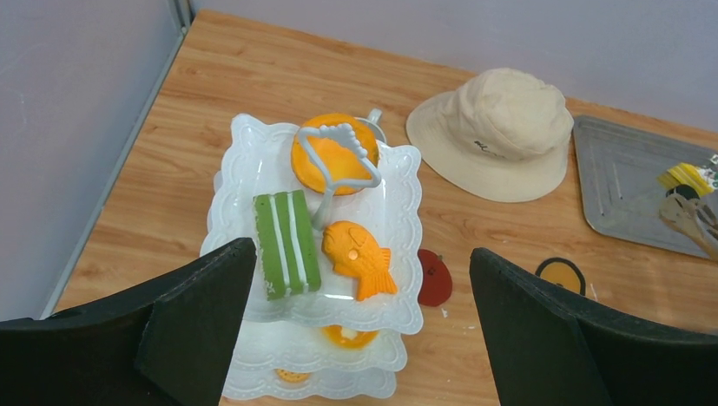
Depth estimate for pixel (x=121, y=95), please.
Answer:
approximately 55.8 centimetres
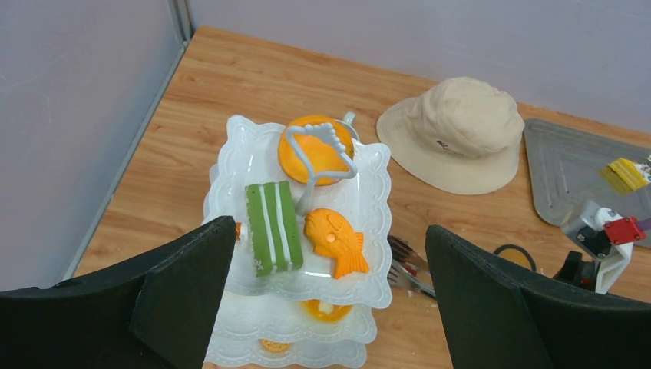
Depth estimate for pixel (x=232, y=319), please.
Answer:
approximately 33.2 centimetres
